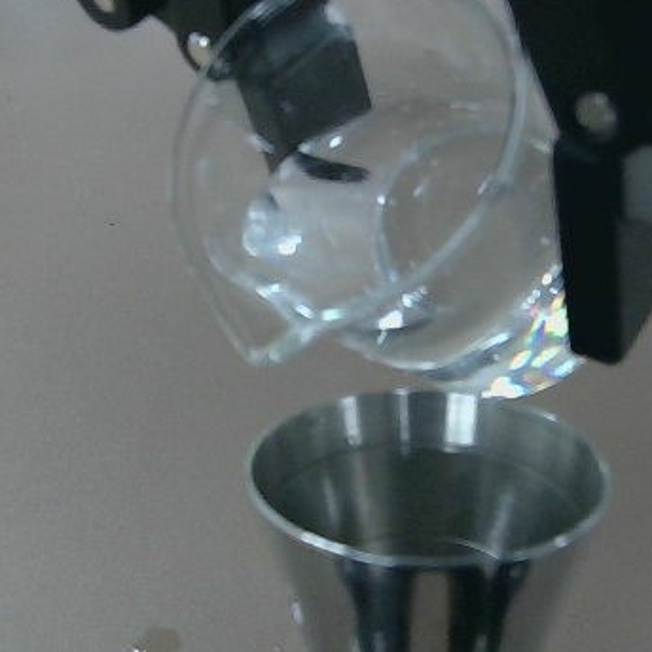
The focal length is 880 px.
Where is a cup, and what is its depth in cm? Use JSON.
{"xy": [429, 516], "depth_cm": 13.1}
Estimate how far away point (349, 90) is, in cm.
12.4
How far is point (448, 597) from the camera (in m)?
0.100
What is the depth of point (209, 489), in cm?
32.9
